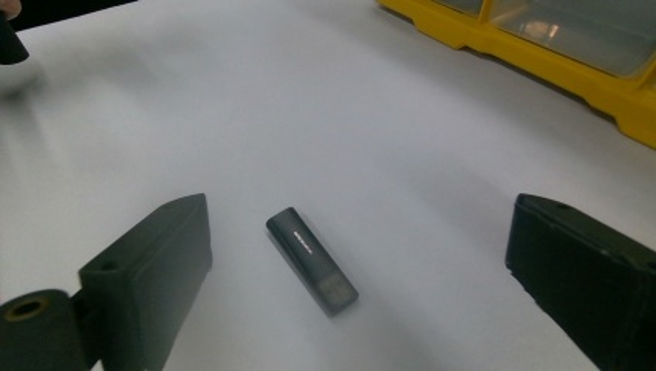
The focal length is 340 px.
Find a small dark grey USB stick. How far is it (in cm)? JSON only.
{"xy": [311, 260], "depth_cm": 16.8}
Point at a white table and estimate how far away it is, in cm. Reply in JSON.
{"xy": [387, 116], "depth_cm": 24.6}
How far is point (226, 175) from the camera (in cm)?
21.9
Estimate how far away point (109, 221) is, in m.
0.201
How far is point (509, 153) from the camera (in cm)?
21.4
